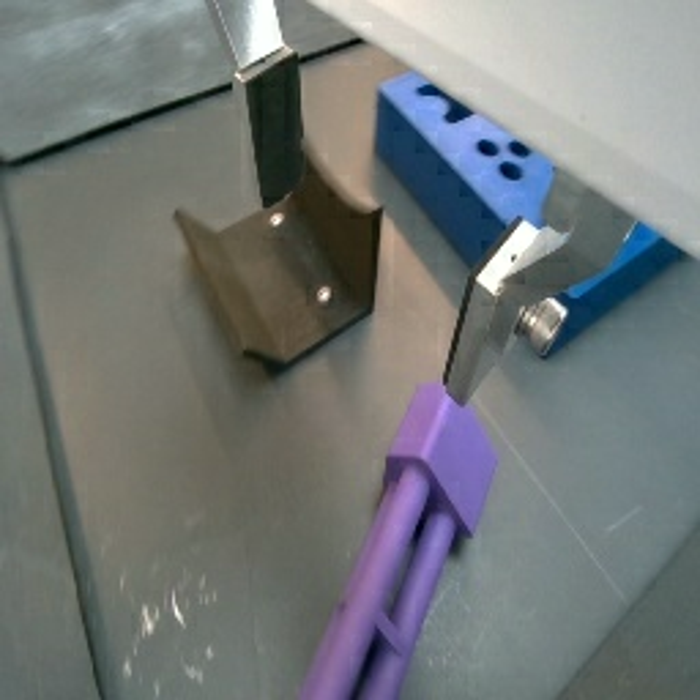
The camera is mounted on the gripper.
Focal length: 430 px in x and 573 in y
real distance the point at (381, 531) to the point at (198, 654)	11 centimetres
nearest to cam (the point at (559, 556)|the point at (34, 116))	the point at (559, 556)
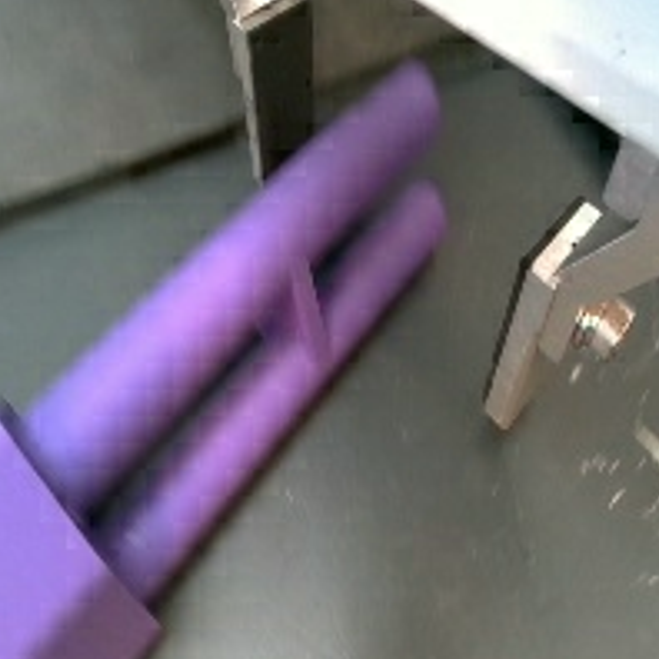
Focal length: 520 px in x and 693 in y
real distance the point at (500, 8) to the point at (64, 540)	9 centimetres
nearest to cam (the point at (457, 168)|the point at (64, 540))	the point at (64, 540)
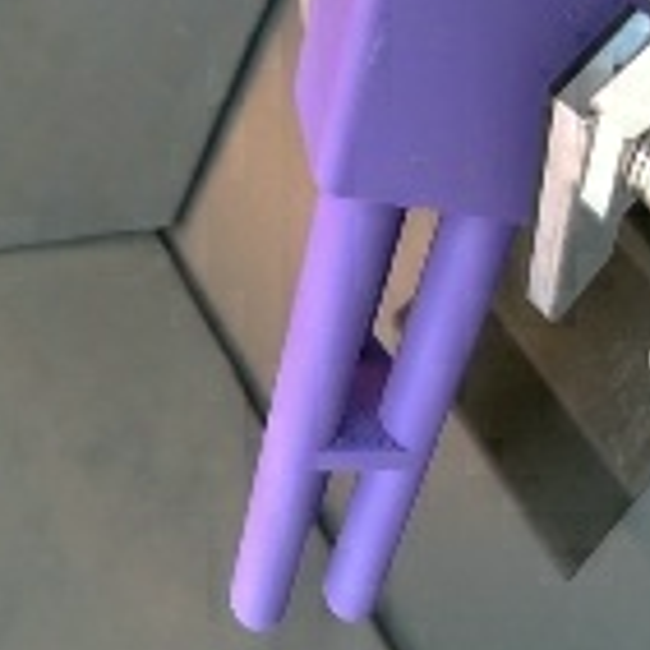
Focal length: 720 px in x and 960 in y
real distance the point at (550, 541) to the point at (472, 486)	7 centimetres
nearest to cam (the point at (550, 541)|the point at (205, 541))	the point at (550, 541)
